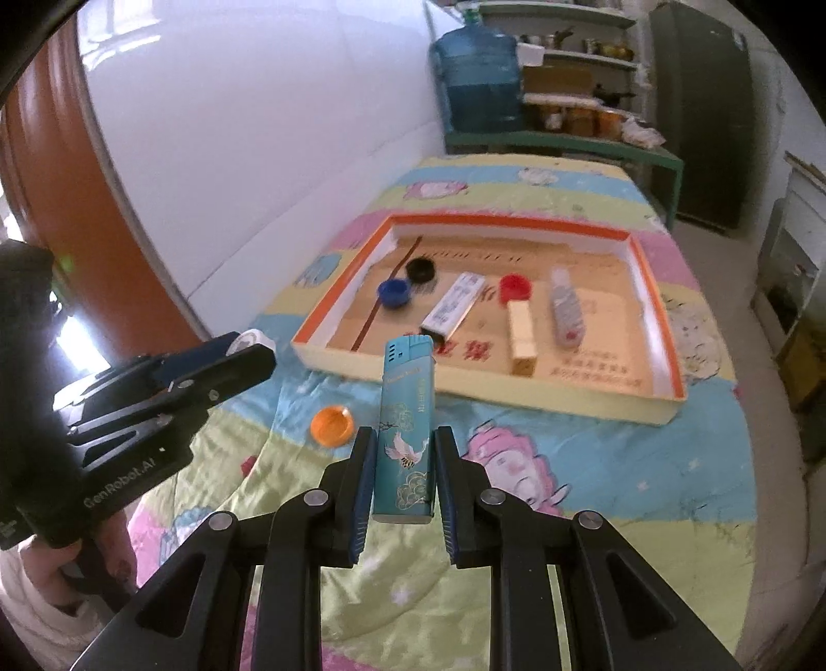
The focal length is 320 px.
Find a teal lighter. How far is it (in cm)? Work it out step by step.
Position in the image: (406, 429)
Opposite edges: (378, 426), (434, 431)
Size in pixels = sqrt((434 - 378)^2 + (431 - 426)^2) = 56 px
Real size ≈ 2.2 cm
Depth = focal length * real size / size in pixels = 320 * 2.2 / 56 = 12.6 cm
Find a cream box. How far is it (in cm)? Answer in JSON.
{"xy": [522, 331], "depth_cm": 23.0}
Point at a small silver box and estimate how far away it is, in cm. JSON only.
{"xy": [455, 307], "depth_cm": 26.6}
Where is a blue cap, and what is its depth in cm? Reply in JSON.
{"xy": [395, 293], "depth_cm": 30.2}
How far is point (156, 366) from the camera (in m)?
0.13
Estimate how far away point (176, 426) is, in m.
0.09
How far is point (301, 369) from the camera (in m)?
0.27
